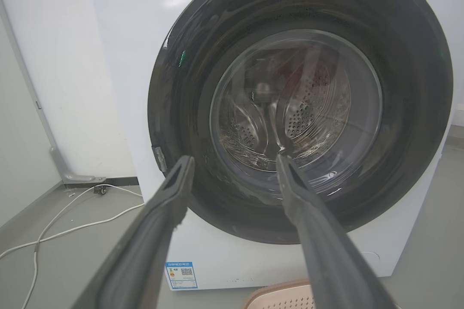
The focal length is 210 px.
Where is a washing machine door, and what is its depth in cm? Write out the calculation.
Pixel: (412, 107)
Opposite edges: (148, 122), (447, 122)
Apparent size = 447 − 148 = 299 px
Physical size ≈ 48.8 cm
Distance = focal length × physical size ÷ apparent size = 210 × 48.8 ÷ 299 = 34.3 cm
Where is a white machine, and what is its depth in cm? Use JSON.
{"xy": [125, 86], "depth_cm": 34.1}
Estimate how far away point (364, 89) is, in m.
0.37
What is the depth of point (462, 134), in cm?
129.7
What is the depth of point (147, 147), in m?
0.39
